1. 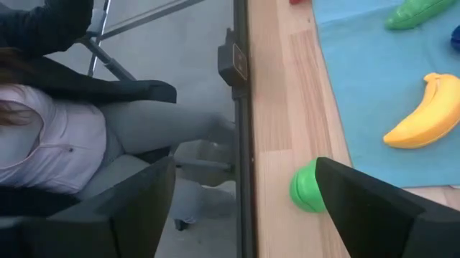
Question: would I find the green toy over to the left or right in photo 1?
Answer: right

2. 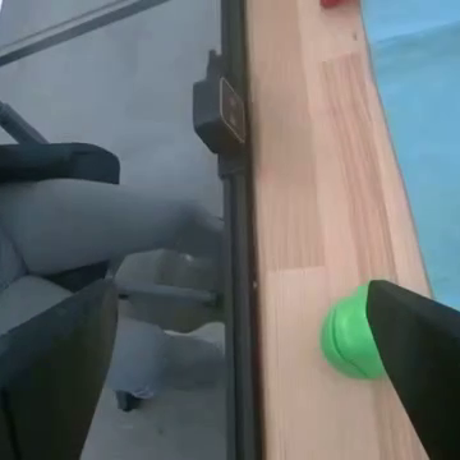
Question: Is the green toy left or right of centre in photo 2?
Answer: right

